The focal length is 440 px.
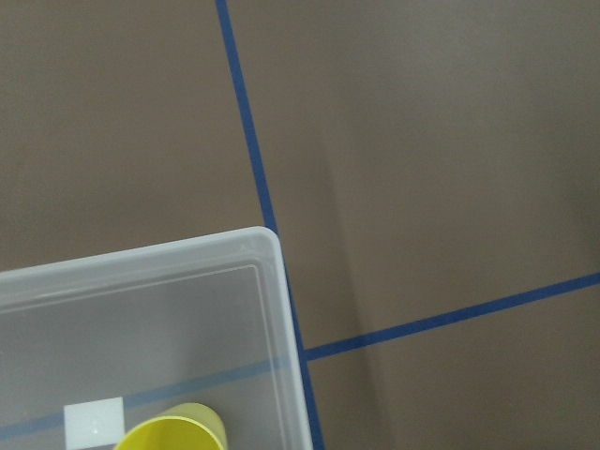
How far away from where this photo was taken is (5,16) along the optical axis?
38.4 centimetres

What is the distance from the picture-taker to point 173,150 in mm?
380

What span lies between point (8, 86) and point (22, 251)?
14.5cm

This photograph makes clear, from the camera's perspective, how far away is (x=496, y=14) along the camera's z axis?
43.4 cm

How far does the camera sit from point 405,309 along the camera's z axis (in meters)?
0.379

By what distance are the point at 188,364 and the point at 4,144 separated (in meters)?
0.241

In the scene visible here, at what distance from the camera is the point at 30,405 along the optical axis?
33.7 centimetres

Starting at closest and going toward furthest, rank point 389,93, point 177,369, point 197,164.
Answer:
point 177,369, point 197,164, point 389,93

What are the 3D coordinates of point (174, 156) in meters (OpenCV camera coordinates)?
(-0.109, -0.062, 0.379)

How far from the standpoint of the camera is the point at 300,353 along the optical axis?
1.194ft

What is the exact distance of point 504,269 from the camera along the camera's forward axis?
1.292 feet

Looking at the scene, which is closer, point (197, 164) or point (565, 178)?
point (197, 164)

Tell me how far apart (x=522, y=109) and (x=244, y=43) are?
0.273 meters

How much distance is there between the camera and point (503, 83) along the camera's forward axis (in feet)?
1.388

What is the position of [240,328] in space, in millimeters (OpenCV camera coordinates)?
(-50, 84, 362)

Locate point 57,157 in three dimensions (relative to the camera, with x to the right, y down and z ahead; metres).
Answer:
(-0.206, -0.060, 0.369)

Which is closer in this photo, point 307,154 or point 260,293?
point 260,293

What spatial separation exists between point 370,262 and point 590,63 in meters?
0.308

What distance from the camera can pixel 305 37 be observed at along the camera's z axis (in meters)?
0.409

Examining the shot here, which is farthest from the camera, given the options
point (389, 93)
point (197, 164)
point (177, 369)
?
point (389, 93)

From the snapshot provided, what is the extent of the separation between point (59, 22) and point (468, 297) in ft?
1.441

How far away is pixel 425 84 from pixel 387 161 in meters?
0.086
